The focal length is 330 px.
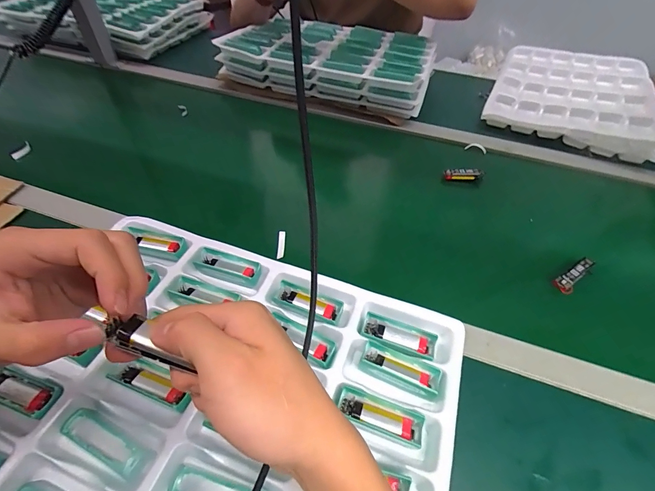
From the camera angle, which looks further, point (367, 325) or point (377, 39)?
point (377, 39)

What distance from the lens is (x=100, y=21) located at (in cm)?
72.4

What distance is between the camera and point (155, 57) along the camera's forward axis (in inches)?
30.57

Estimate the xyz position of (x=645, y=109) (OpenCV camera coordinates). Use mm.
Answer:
(664, -284, 696)

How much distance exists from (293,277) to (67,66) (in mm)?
804

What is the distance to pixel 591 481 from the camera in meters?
0.296

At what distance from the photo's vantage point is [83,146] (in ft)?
1.924

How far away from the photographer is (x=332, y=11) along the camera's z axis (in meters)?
0.907

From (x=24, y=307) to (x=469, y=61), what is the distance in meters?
2.188

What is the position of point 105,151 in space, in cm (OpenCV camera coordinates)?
(-39.1, -16.6, 58.7)

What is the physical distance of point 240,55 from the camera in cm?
68.0

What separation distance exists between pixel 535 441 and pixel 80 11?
1.060m

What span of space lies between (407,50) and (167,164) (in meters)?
0.582

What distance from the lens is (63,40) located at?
0.795m

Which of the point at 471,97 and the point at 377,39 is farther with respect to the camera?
the point at 471,97

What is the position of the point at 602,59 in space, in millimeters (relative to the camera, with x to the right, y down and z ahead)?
(706, -477, 856)

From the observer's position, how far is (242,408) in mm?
152

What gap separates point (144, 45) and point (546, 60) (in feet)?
3.324

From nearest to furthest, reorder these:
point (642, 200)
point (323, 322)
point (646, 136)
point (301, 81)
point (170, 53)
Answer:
point (301, 81)
point (323, 322)
point (646, 136)
point (642, 200)
point (170, 53)

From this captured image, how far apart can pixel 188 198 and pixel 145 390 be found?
0.407m

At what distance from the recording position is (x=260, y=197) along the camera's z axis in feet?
2.132

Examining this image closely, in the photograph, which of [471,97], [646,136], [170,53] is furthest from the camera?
[471,97]

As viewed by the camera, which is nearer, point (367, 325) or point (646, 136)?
point (367, 325)
